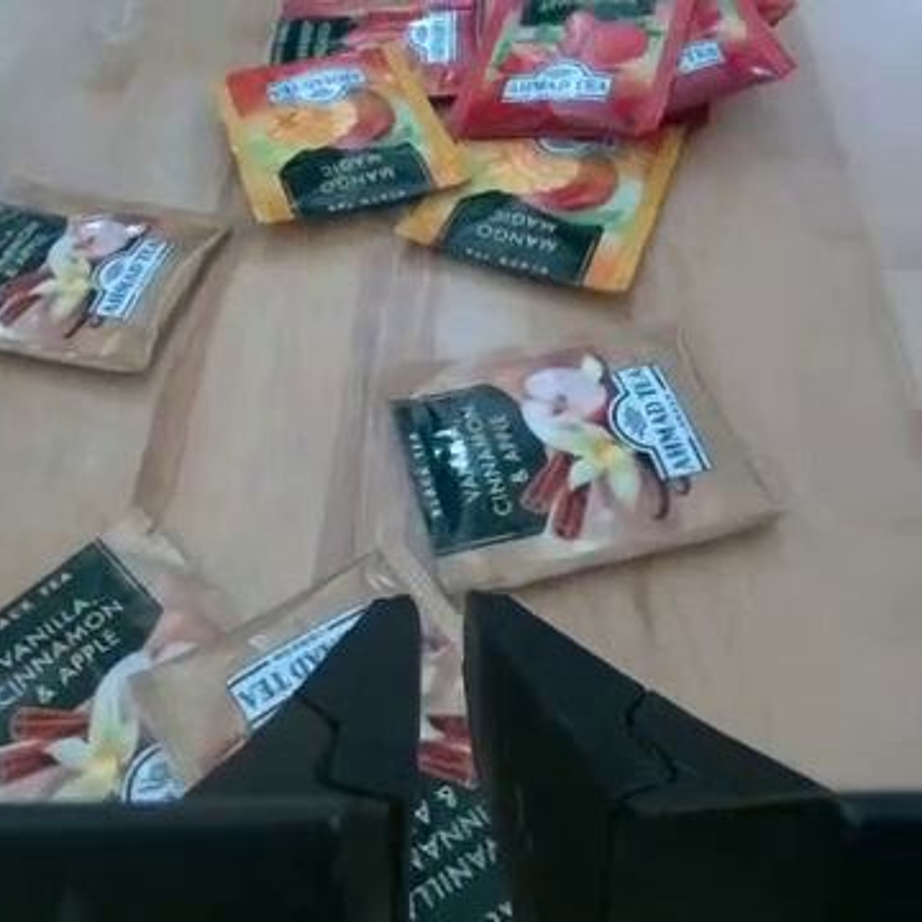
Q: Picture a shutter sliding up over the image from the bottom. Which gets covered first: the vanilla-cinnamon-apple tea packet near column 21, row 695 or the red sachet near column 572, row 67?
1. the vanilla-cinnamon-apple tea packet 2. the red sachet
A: 1
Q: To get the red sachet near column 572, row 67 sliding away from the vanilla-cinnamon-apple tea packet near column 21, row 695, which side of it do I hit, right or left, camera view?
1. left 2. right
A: 1
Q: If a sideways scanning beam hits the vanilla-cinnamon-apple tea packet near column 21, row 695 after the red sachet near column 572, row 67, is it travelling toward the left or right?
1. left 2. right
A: 1
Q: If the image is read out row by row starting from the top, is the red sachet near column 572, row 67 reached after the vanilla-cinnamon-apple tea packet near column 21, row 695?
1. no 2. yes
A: 1
